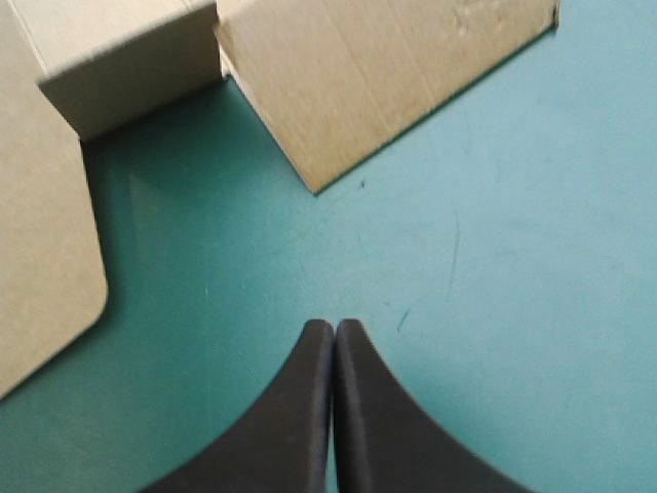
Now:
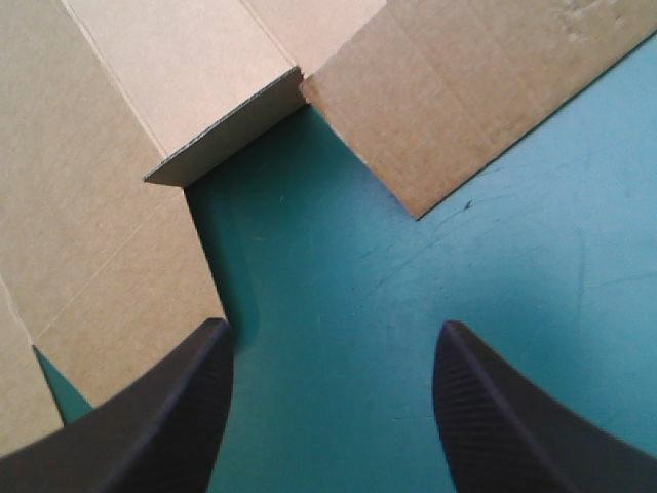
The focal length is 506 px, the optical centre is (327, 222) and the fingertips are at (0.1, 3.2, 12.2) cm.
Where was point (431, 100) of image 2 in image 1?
[337, 69]
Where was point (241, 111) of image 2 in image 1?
[154, 36]
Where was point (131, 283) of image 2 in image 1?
[5, 242]
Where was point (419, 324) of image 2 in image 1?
[305, 295]
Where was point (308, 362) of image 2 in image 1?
[189, 334]
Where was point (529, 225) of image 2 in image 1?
[414, 203]
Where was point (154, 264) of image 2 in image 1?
[35, 223]
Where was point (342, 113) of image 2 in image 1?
[253, 65]
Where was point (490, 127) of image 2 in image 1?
[387, 107]
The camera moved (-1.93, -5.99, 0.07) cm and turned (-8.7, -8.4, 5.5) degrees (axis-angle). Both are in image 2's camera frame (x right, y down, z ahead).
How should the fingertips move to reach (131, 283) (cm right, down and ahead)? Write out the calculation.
Match in image 1: (5, 242)
Lens distortion: small
Corrected for the turn = (5, 242) rotated by (8.7, 8.4, -5.5) degrees = (100, 192)
Shift in y = 192 - 283 = -91 px
Pixels from centre = 192 - 222 = -30 px
Depth = (focal length * move down - pixels from centre * move ahead) / shift = (506 * (-5.99) - (-30) * 0.07) / (-91) = (-3030.94 - (-2.1)) / (-91) = -3028.84 / (-91) = 33.3 cm
Right of the camera = (x - centre x) * depth / focal length = (131 - 327) * 33.3 / 506 = -12.9 cm
Down from the camera = (y - centre y) * depth / focal length = (283 - 222) * 33.3 / 506 = 4.0 cm
Offset = (right, down, depth) - fingertips = (-12.9, 4.0, 33.3) - (0.1, 3.2, 12.2) = (-13.0, 0.8, 21.1) cm
Is that point where the fingertips would close? no
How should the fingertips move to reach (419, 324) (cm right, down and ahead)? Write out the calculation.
Match in image 1: (305, 295)
Lens distortion: small
Corrected for the turn = (305, 295) rotated by (8.7, 8.4, -5.5) degrees = (383, 216)
Shift in y = 216 - 324 = -108 px
Pixels from centre = 216 - 222 = -6 px
Depth = (focal length * move down - pixels from centre * move ahead) / shift = (506 * (-5.99) - (-6) * 0.07) / (-108) = (-3030.94 - (-0.42)) / (-108) = -3030.52 / (-108) = 28.1 cm
Right of the camera = (x - centre x) * depth / focal length = (419 - 327) * 28.1 / 506 = 5.1 cm
Down from the camera = (y - centre y) * depth / focal length = (324 - 222) * 28.1 / 506 = 5.7 cm
Offset = (right, down, depth) - fingertips = (5.1, 5.7, 28.1) - (0.1, 3.2, 12.2) = (5.0, 2.5, 15.9) cm
Is that point where the fingertips would close? no
